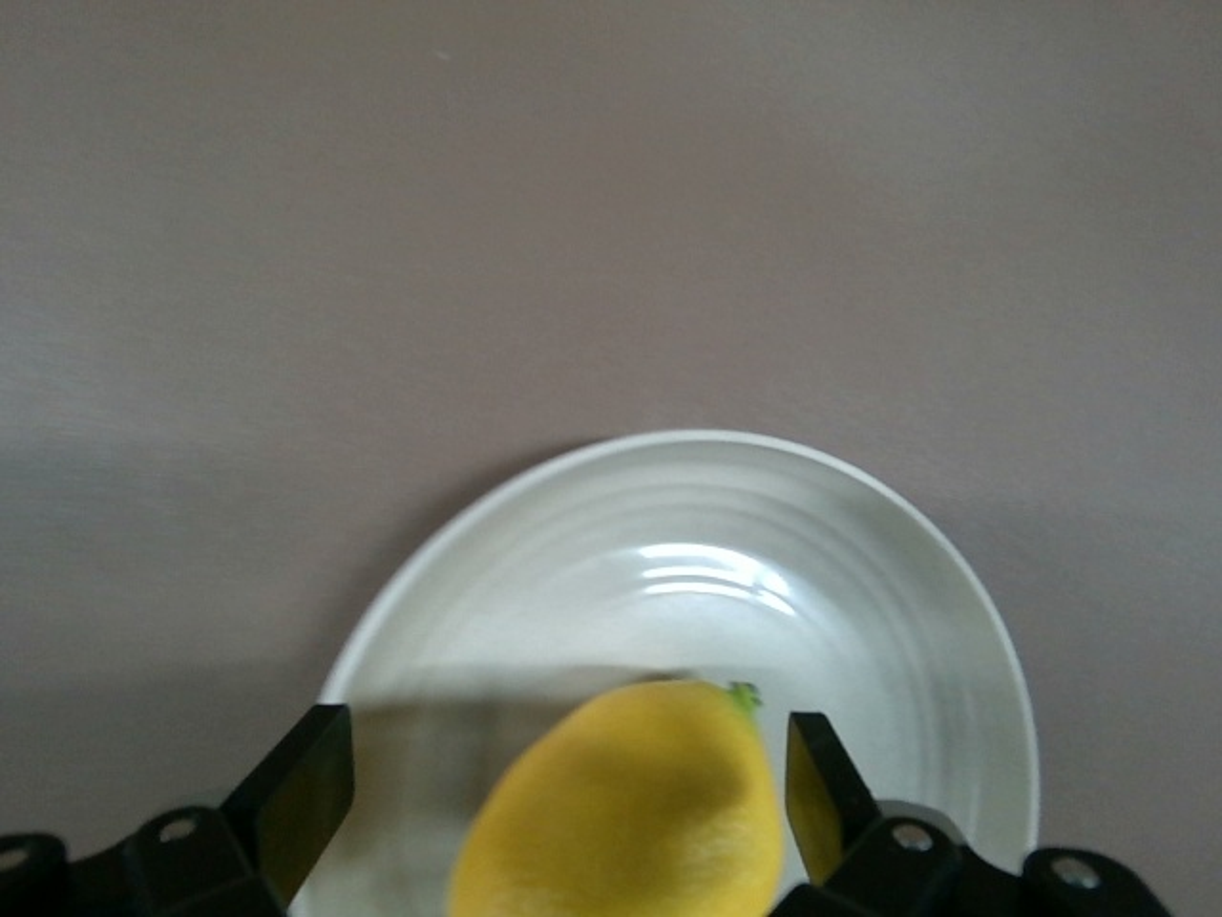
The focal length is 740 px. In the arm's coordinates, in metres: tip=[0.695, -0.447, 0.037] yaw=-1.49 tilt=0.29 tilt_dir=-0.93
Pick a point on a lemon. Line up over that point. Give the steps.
Lemon: pixel (638, 812)
Spot straight below the gripper: (570, 746)
Offset right in the picture ~ 0.009 m
Offset up in the picture ~ -0.007 m
Picture right, in the arm's axes = (cos(yaw), sin(yaw)) = (cos(-1.49), sin(-1.49)) = (0.081, -0.997)
Picture up, in the arm's axes = (-sin(yaw), cos(yaw)) = (0.997, 0.081)
Move = offset right * picture right + offset up * picture up = 0.009 * (0.081, -0.997) + (-0.007) * (0.997, 0.081) = (-0.006, -0.010) m
Goal = tip + move = (0.695, -0.447) + (-0.006, -0.010) = (0.689, -0.457) m
Distance to move = sqrt((-0.006)**2 + (-0.010)**2) = 0.012 m
Already lined up (within 0.02 m)? 0.012 < 0.02, so yes
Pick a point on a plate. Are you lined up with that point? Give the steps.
Plate: pixel (718, 554)
Spot straight below the gripper: (570, 746)
Offset right in the picture ~ 0.045 m
Offset up in the picture ~ 0.039 m
Picture right, in the arm's axes = (cos(yaw), sin(yaw)) = (cos(-1.49), sin(-1.49)) = (0.081, -0.997)
Picture up, in the arm's axes = (-sin(yaw), cos(yaw)) = (0.997, 0.081)
Move = offset right * picture right + offset up * picture up = 0.045 * (0.081, -0.997) + 0.039 * (0.997, 0.081) = (0.043, -0.042) m
Goal = tip + move = (0.695, -0.447) + (0.043, -0.042) = (0.738, -0.489) m
Distance to move = sqrt(0.043**2 + (-0.042)**2) = 0.060 m
Lined up (within 0.02 m)? 0.060 >= 0.02, so no
